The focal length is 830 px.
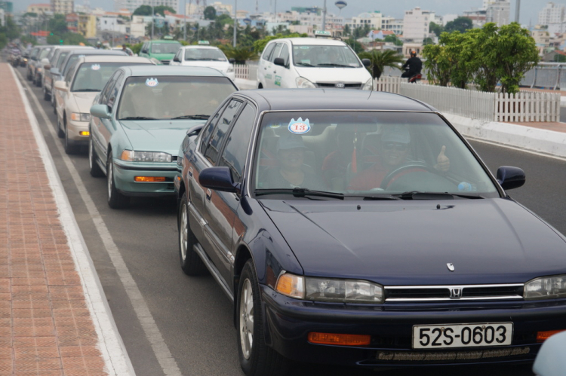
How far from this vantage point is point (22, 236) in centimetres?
782

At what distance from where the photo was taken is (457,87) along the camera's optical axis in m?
22.3

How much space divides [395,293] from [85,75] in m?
12.8

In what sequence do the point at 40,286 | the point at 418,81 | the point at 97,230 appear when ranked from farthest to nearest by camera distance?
1. the point at 418,81
2. the point at 97,230
3. the point at 40,286

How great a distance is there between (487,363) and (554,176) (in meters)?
9.03

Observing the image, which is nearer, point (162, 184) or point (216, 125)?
point (216, 125)

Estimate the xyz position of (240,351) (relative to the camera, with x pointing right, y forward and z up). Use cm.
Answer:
(-24, 477, -94)

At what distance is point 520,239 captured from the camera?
4445 millimetres

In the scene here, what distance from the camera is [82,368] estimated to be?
14.9ft

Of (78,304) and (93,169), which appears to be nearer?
(78,304)

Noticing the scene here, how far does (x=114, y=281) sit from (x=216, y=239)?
1628 mm

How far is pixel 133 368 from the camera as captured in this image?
4.71 metres

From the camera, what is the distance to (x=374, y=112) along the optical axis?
5605mm

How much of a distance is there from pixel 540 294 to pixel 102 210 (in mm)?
6746

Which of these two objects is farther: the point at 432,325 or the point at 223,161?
the point at 223,161

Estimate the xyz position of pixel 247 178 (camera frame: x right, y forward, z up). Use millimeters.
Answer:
(-217, 5133, 61)

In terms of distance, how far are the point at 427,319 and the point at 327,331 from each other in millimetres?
480

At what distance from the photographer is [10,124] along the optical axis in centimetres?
1862

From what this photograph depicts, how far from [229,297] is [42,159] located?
347 inches

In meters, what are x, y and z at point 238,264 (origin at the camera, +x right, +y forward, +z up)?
(-0.26, 4.86, -0.45)

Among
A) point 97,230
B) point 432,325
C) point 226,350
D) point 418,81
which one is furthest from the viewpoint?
point 418,81

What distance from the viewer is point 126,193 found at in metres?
9.48

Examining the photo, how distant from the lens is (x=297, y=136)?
5.44 meters
